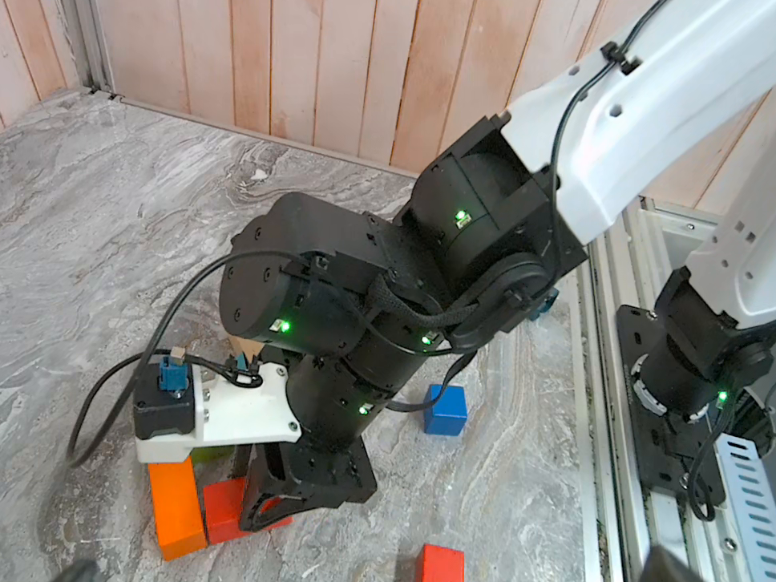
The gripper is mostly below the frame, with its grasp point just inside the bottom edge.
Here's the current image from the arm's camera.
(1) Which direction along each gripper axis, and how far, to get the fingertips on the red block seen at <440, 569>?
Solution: 1.9 inches right, 9.7 inches down and 6.9 inches forward
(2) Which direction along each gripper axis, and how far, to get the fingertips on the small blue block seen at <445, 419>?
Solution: 2.5 inches right, 8.7 inches down and 11.2 inches forward
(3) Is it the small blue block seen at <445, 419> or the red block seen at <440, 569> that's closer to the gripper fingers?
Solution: the red block
